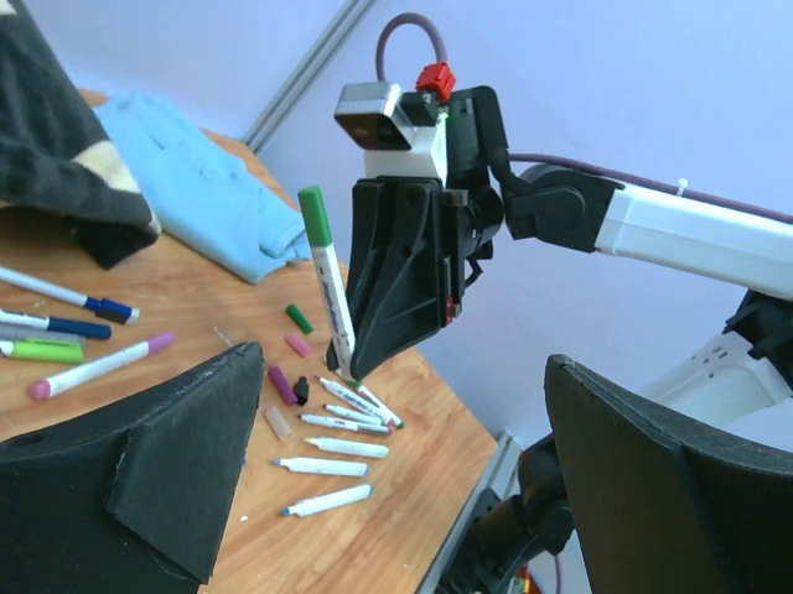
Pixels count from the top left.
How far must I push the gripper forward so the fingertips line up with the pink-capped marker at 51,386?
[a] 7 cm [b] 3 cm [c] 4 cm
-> a
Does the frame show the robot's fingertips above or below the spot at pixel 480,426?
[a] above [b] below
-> a
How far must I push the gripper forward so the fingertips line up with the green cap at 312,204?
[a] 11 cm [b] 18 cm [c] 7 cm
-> a
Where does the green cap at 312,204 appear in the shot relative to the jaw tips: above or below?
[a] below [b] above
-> b
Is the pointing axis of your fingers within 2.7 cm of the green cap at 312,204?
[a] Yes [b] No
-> b
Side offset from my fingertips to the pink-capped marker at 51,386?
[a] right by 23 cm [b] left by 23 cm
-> b
